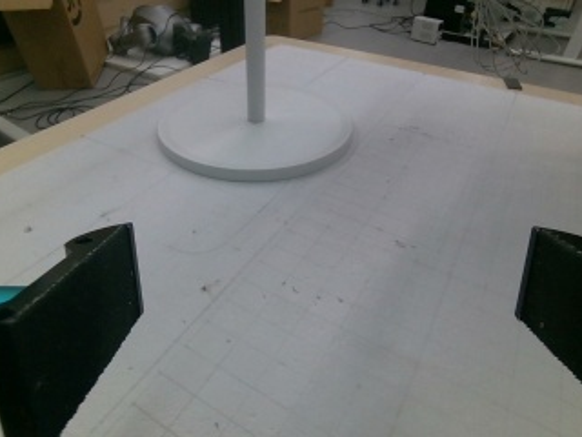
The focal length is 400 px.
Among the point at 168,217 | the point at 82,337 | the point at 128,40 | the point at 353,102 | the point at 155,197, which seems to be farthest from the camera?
the point at 128,40

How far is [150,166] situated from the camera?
0.375m

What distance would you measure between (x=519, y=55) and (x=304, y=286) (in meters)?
3.090

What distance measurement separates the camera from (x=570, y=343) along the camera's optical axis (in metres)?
0.072

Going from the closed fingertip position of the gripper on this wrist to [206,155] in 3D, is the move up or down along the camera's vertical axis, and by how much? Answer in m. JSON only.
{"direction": "up", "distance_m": 0.066}

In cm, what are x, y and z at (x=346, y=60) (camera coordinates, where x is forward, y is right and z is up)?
(63.6, 8.9, 25.4)

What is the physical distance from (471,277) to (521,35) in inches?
130.32

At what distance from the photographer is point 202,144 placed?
0.387m

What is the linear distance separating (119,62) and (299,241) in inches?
95.23

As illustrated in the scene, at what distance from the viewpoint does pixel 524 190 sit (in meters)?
0.365

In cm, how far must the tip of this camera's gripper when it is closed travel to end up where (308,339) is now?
13.8

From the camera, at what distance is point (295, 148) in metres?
0.386

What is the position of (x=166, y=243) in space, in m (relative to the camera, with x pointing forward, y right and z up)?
(0.295, -0.093, -0.018)

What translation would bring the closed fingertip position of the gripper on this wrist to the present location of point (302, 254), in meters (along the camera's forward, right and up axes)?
(0.177, 0.000, -0.019)

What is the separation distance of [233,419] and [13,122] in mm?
2062

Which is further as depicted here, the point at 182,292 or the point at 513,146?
the point at 513,146

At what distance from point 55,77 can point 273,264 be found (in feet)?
7.460

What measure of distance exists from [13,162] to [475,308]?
1.374ft

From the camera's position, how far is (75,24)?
194.0 centimetres

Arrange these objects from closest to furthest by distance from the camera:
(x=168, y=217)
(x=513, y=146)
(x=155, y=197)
(x=168, y=217) < (x=155, y=197) < (x=513, y=146)

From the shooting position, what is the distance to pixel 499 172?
38.7 cm

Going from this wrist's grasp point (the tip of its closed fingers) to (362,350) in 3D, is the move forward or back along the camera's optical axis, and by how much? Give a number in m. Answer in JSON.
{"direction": "forward", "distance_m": 0.117}

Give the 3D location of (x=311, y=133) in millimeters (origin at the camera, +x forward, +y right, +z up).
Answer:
(412, 22, 88)

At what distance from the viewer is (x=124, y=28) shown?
2.356m

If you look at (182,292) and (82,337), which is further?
(182,292)

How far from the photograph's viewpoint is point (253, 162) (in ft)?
1.191

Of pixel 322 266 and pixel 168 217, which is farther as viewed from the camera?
pixel 168 217
